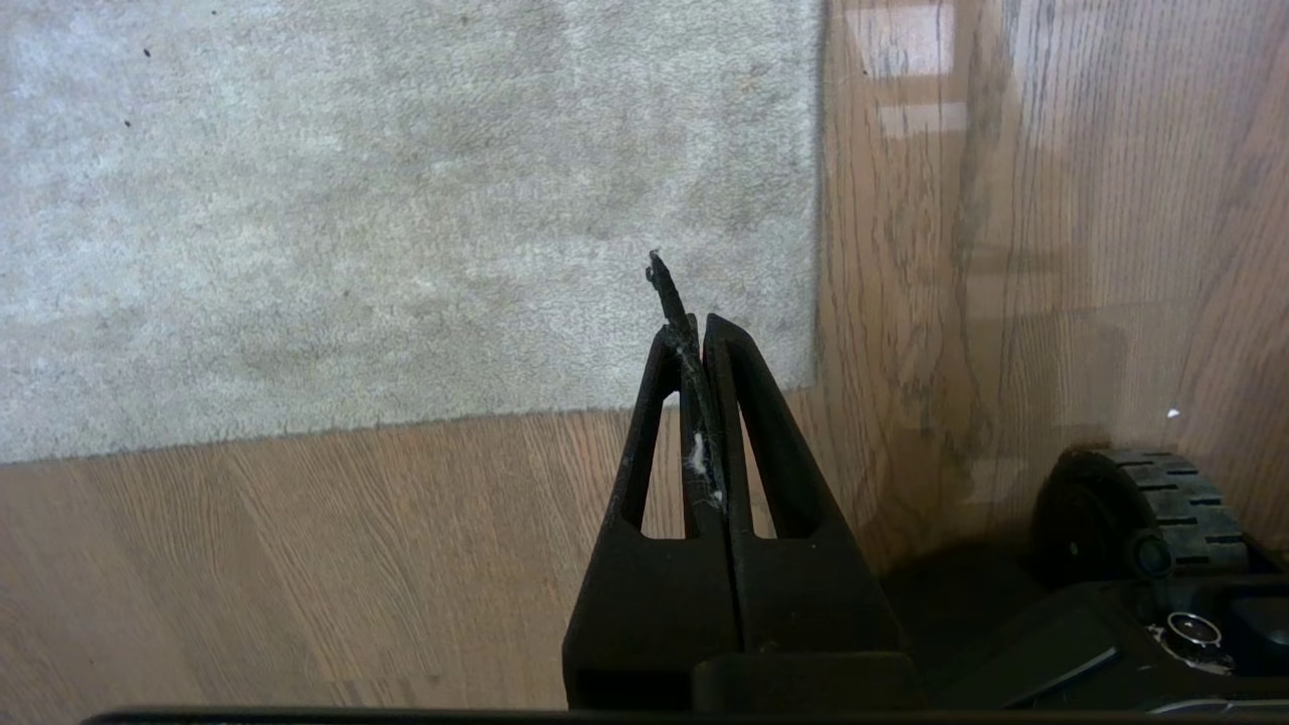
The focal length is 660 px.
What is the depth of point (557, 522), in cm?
56.2
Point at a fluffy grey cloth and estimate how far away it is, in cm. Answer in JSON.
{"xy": [346, 192], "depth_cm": 44.4}
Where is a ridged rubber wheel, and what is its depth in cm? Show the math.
Position in the image: (1134, 520)
Endpoints: (1033, 519), (1225, 507)
Apparent size = √((1225 - 1033)² + (519 - 507)²) = 192 px
Actual size ≈ 13.7 cm
Depth = focal length × actual size / apparent size = 660 × 13.7 / 192 = 47.1 cm
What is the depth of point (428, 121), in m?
0.424
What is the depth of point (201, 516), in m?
0.571
